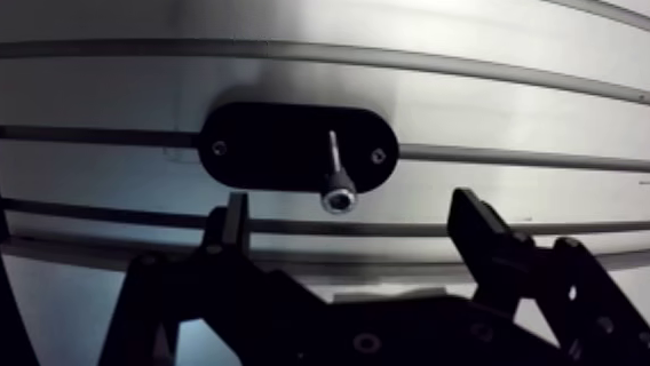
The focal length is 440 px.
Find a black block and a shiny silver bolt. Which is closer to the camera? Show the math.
Black block: at (272, 148), depth ~ 21.9 cm
Shiny silver bolt: at (335, 182), depth ~ 18.8 cm
Depths: 18.8 < 21.9
Closer to the camera: shiny silver bolt
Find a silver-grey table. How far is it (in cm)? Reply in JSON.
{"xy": [364, 6], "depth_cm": 20.7}
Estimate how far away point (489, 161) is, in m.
0.240
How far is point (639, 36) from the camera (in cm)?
20.4
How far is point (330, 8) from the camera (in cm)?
20.8
